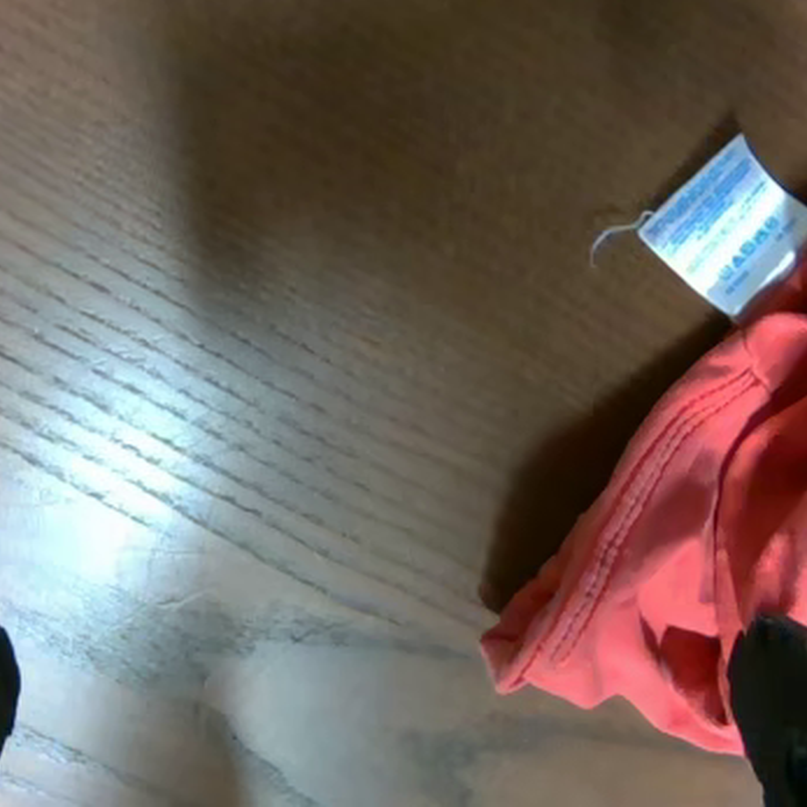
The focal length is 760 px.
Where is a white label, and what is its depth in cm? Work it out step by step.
Location: (729, 229)
Edges: (683, 279), (778, 186)
Size in the image = √((778 − 683)² + (279 − 186)²) = 133 px
Actual size ≈ 3.2 cm
Distance from the camera = focal length × actual size ÷ size in the image = 760 × 3.2 ÷ 133 = 18.3 cm
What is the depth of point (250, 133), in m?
0.171
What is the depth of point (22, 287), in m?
0.176
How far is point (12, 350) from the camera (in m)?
0.180
